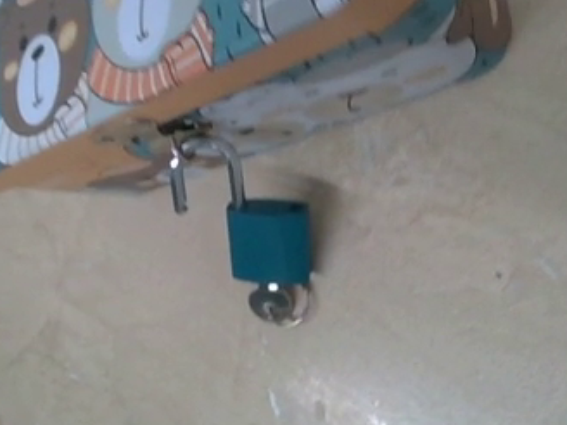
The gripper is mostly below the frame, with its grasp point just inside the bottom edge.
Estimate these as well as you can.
The gripper's remaining advance to be level with the small dark blue padlock at [270, 239] is 97 mm.
The gap between the jaw tips and the silver key at [284, 303] is about 114 mm.
